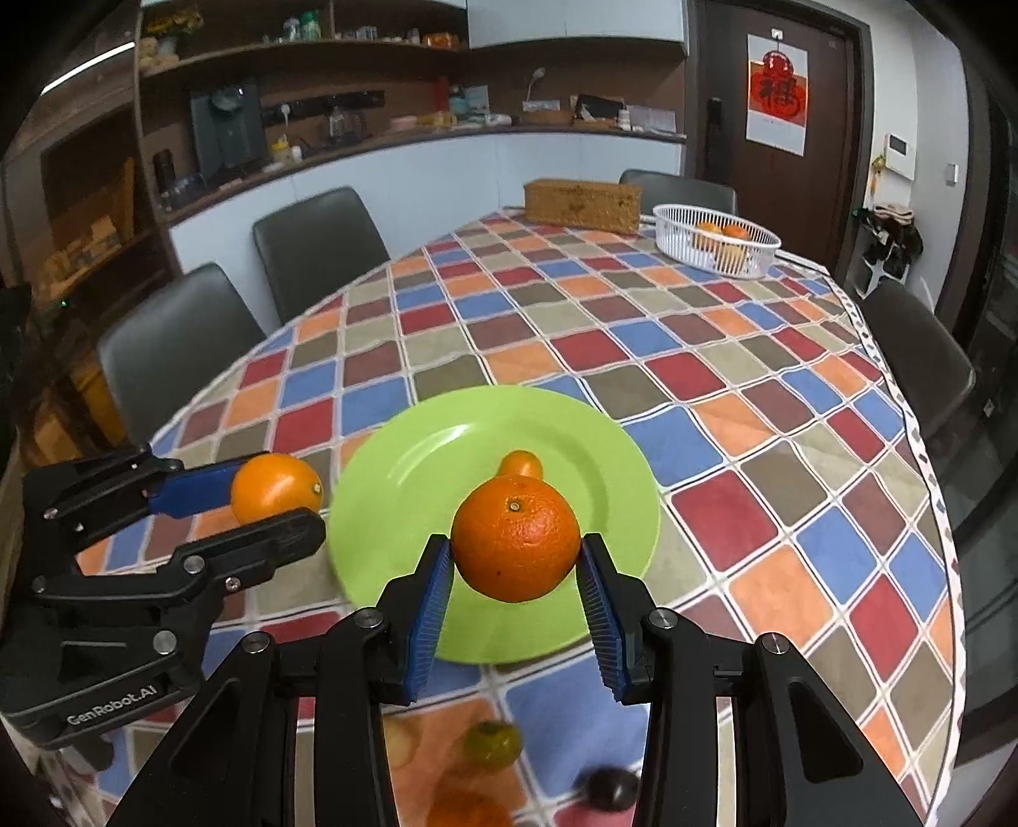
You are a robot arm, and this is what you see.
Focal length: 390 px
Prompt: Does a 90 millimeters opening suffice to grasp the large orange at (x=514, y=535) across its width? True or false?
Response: true

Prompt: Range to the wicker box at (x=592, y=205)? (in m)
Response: 0.717 meters

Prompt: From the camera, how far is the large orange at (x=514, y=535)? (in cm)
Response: 10.5 centimeters

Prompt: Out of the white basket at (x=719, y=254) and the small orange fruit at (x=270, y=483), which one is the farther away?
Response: the white basket

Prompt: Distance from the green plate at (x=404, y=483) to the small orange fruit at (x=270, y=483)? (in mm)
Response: 165 millimeters

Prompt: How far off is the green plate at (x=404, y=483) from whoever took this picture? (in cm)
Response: 27.8 centimeters

